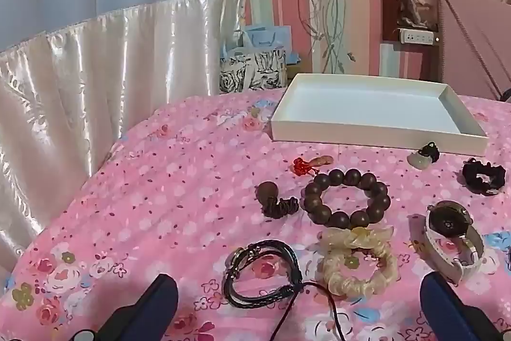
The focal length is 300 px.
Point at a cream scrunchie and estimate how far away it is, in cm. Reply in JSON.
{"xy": [338, 242], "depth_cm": 24.8}
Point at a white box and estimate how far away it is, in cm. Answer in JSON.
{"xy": [349, 109], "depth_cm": 51.9}
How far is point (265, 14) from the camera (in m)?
1.062
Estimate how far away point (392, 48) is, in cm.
110.6
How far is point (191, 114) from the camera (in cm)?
54.0
